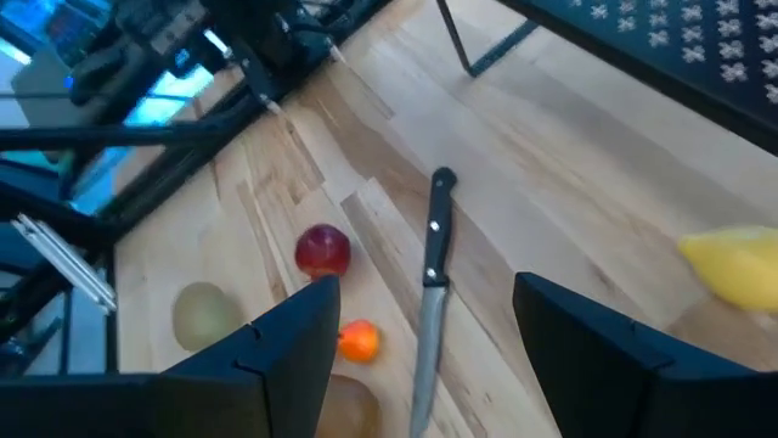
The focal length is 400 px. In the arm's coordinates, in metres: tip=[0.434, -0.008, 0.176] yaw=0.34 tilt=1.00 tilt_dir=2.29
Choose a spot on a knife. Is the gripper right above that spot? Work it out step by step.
Knife: pixel (428, 292)
Where the gripper would land: (560, 381)
Gap right in the picture ≈ -0.082 m
Gap up in the picture ≈ 0.068 m
Picture right, in the arm's axes = (cos(yaw), sin(yaw)) = (cos(0.34), sin(0.34)) = (0.943, 0.333)
Picture up, in the arm's axes = (-sin(yaw), cos(yaw)) = (-0.333, 0.943)
Move = gap right × picture right + gap up × picture up = -0.082 × (0.943, 0.333) + 0.068 × (-0.333, 0.943) = (-0.100, 0.037) m
New position = tip + move = (0.434, -0.008) + (-0.100, 0.037) = (0.334, 0.029) m
Length of the move = √((-0.100)² + 0.037²) = 0.107 m
Lined up (within 0.02 m)? 0.107 ≥ 0.02, so no
